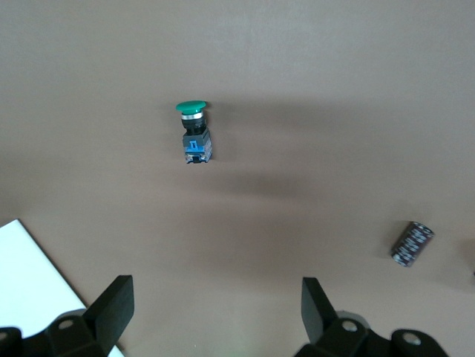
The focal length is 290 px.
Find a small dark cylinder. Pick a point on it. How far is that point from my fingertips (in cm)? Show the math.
Where the fingertips would meet: at (220, 284), depth ≈ 16.4 cm
Small dark cylinder: at (410, 243), depth ≈ 40.6 cm
Ahead = object depth - fingertip depth = 40.6 - 16.4 = 24.2 cm
Right of the fingertips ≈ 25.5 cm
Down from the fingertips ≈ 3.1 cm
Straight-line distance = √(ahead² + right² + down²) = √(24.2² + 25.5² + 3.1²) = 35.3 cm
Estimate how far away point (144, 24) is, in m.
0.363
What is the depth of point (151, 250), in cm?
49.0
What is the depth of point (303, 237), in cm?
44.8
